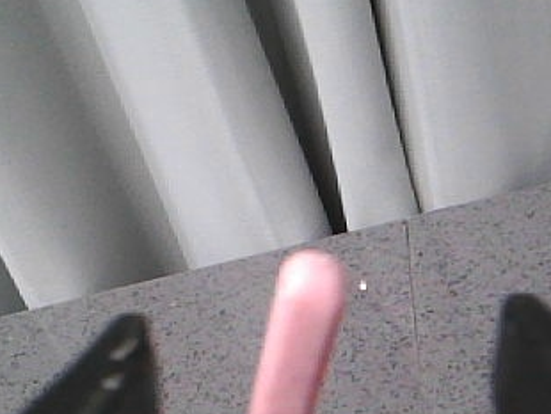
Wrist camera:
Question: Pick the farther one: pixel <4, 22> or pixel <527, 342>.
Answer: Pixel <4, 22>

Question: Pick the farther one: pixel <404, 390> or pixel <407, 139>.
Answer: Pixel <407, 139>

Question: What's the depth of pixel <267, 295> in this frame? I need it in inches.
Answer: ~18.3 inches

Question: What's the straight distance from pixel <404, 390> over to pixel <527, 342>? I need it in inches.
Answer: ~11.4 inches

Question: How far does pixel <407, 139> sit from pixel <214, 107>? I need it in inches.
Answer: ~4.2 inches

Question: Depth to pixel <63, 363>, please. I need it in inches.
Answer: ~18.7 inches

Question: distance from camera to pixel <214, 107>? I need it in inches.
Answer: ~17.6 inches

